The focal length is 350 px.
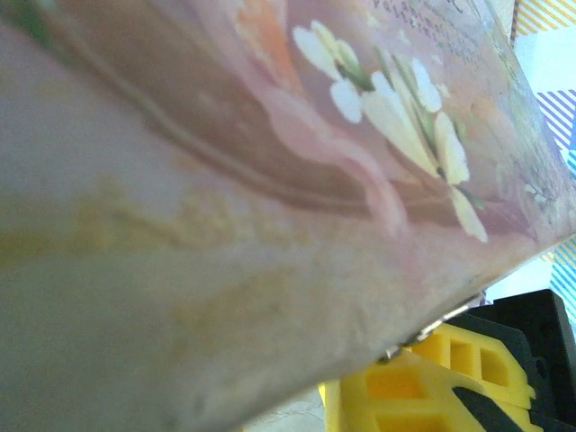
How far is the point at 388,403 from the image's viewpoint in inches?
2.29

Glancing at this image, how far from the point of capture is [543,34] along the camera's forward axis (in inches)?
20.86

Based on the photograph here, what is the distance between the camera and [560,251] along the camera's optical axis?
0.542 m

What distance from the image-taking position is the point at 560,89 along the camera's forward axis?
1.711 ft

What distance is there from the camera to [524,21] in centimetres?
54.4

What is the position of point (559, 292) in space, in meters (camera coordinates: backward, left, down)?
(-0.549, -0.434, 0.119)

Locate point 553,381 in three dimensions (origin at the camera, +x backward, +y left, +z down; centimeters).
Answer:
(-12.5, -9.7, 5.9)

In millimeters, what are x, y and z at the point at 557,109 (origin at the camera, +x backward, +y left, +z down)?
(-527, -414, -163)

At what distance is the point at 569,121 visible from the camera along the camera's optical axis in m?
0.519

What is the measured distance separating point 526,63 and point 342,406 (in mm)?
674

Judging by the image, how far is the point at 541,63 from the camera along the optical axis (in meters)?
0.534

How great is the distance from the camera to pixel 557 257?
1.788 ft

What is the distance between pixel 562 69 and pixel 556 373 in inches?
22.55

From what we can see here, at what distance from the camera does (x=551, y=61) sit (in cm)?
52.6
